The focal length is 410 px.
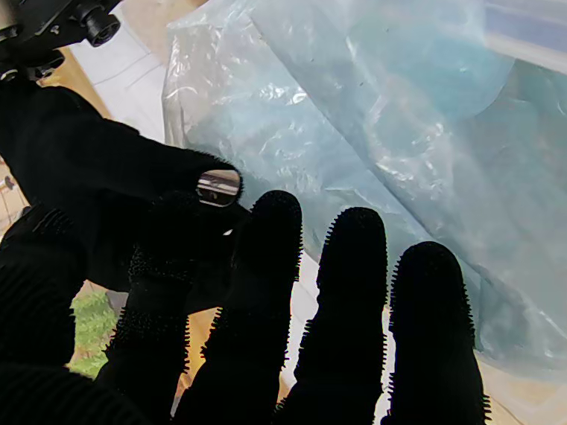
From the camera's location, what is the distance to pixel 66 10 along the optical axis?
171 mm

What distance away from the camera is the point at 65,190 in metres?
0.16

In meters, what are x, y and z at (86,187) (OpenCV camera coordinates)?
(-0.081, -0.011, 0.157)

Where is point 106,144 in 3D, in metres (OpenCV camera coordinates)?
(-0.070, -0.027, 0.152)

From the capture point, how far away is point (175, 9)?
51.3 centimetres

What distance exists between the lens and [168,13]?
1.791ft

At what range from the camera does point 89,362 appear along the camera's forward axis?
41.4cm

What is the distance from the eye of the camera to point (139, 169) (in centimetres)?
15.0

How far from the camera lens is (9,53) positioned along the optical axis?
0.561 feet

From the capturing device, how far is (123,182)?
15.1 centimetres

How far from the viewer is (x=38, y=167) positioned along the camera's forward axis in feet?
0.53
